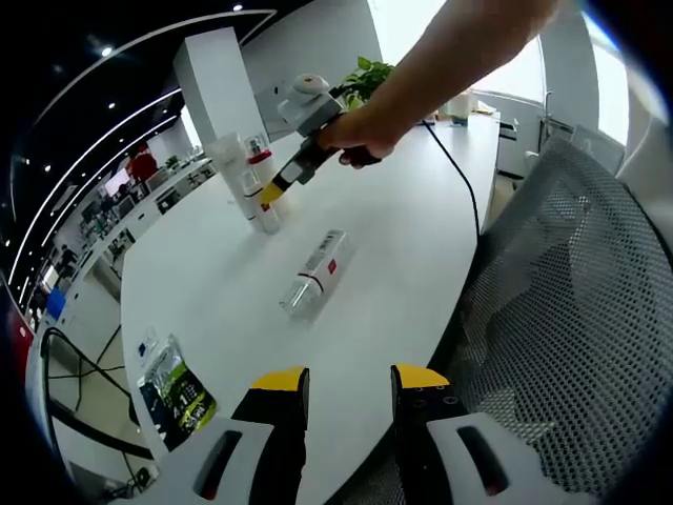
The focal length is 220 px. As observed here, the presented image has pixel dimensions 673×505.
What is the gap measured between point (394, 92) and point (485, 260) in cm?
21.2

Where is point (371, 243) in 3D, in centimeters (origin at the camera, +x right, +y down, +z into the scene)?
(3.3, -2.8, 28.6)

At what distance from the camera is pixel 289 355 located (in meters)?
0.197

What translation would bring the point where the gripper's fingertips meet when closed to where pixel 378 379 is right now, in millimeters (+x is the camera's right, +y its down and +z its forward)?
(29, 44, 41)

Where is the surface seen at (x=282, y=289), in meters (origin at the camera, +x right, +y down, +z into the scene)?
(-0.077, 0.030, 0.261)

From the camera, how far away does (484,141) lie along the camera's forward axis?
20.81 inches

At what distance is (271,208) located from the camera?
346 millimetres

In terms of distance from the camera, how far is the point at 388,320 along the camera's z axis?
0.203 m

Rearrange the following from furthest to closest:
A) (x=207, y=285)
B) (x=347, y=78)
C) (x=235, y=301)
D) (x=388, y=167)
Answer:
(x=347, y=78), (x=388, y=167), (x=207, y=285), (x=235, y=301)

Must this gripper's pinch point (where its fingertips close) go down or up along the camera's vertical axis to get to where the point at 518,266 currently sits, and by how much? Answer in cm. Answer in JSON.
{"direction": "up", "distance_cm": 4.9}

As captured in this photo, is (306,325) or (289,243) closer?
(306,325)

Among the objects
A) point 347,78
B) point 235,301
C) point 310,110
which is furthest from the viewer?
point 347,78

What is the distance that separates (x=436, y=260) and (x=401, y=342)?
10.9 cm

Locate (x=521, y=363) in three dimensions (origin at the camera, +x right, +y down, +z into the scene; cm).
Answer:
(12.1, 6.8, 10.7)

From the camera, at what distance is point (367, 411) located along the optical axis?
14.8 cm

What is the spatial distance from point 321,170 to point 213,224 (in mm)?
295

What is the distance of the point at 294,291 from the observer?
0.748 ft

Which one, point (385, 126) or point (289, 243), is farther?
point (289, 243)

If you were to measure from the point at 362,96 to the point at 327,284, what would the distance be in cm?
107.6

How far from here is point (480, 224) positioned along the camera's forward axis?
268 millimetres

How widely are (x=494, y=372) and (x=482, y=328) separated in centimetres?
4.9

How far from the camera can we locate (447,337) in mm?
181

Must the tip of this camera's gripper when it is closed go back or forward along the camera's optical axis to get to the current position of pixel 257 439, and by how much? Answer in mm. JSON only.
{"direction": "back", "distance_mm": 74}

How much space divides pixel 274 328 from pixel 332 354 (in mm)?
72

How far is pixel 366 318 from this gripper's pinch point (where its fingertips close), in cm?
8.9

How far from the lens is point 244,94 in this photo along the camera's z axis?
6.282 ft

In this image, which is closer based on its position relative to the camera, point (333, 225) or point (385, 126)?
point (385, 126)
